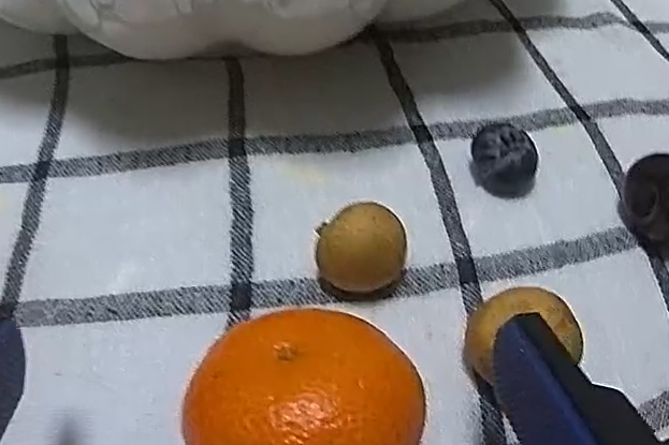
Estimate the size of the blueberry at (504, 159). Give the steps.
True span ≈ 2.1 cm
Edge pixels: (504, 123), (504, 195)
Span in the image = 195 - 123 = 72 px
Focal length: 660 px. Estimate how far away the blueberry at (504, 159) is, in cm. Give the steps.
Depth = focal length * true span / span in the image = 660 * 2.1 / 72 = 19.2 cm
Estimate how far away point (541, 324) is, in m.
0.10
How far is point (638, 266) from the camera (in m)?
0.16
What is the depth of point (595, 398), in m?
0.08
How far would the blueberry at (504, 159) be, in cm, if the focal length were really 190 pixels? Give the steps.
Depth = focal length * true span / span in the image = 190 * 2.1 / 72 = 5.5 cm
